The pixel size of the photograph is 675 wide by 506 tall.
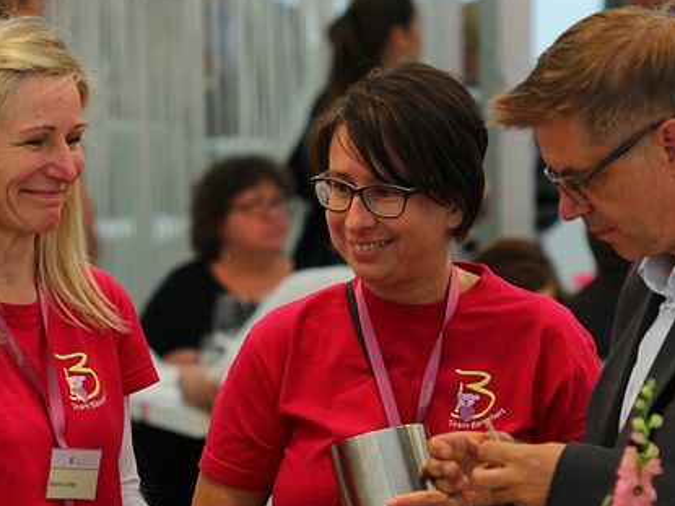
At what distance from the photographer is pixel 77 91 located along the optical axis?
4.05 m

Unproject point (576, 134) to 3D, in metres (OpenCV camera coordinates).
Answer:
(0.27, -0.13, 3.27)

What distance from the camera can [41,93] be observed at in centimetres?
393

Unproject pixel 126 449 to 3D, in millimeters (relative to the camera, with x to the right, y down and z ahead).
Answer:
(-302, 281, 4210)

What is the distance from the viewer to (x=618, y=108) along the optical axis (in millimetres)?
3226

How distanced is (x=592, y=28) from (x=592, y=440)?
527mm

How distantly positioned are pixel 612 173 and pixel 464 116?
679 millimetres

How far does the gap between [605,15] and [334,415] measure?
789 mm

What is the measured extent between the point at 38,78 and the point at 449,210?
58 centimetres

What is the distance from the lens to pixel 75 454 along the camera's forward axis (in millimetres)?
3841

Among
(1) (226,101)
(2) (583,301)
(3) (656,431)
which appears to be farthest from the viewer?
(1) (226,101)

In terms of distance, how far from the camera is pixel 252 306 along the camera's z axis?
8696 millimetres

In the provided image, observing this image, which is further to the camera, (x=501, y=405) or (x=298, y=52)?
(x=298, y=52)

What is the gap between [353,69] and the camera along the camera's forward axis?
30.4ft

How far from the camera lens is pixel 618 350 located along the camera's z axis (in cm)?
361

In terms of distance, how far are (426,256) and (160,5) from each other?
6512 millimetres

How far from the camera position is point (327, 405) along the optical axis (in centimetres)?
390

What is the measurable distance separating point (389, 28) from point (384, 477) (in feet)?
19.3

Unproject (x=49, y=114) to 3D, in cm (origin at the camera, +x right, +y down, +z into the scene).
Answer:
(-38, -18, 393)

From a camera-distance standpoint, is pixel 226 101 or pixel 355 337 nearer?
pixel 355 337

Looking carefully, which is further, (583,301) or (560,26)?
(560,26)

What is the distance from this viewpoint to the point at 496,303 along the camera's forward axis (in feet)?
13.2

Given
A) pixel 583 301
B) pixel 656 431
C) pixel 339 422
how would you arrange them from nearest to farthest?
pixel 656 431
pixel 339 422
pixel 583 301
